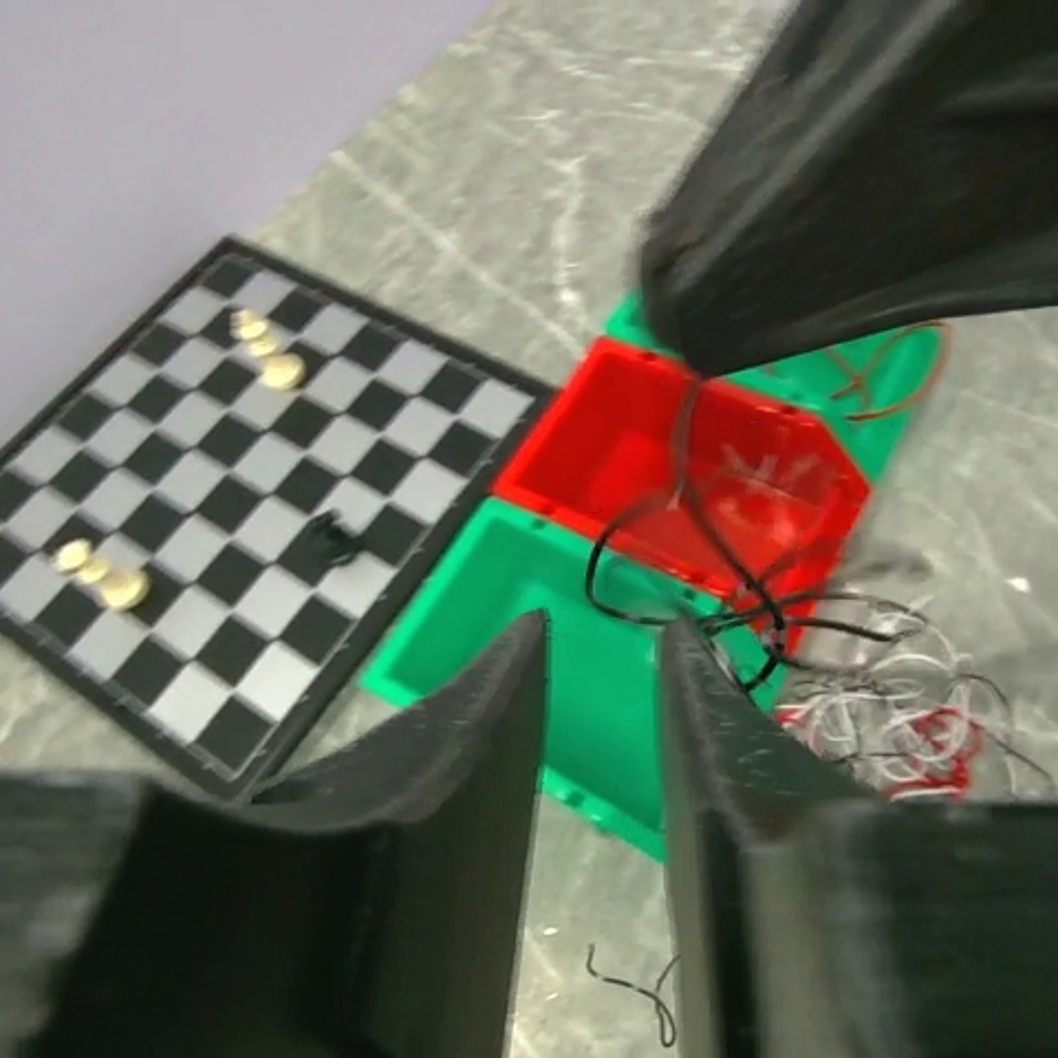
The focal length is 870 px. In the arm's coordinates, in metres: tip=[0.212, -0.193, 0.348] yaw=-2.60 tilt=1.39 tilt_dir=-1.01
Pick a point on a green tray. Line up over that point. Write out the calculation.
Green tray: pixel (514, 563)
Where the gripper would land: (682, 884)
Error right in the image ≈ -0.093 m
Error up in the image ≈ 0.170 m
Image right, in the arm's axes = (cos(yaw), sin(yaw)) = (cos(-2.60), sin(-2.60)) = (-0.857, -0.516)
Image up, in the arm's axes = (-sin(yaw), cos(yaw)) = (0.516, -0.857)
Move = error right × image right + error up × image up = -0.093 × (-0.857, -0.516) + 0.170 × (0.516, -0.857) = (0.167, -0.098) m
Goal = tip + move = (0.212, -0.193) + (0.167, -0.098) = (0.379, -0.291) m
Length of the move = √(0.167² + (-0.098)²) = 0.194 m
Lined up already (within 0.02 m)? 0.194 ≥ 0.02, so no
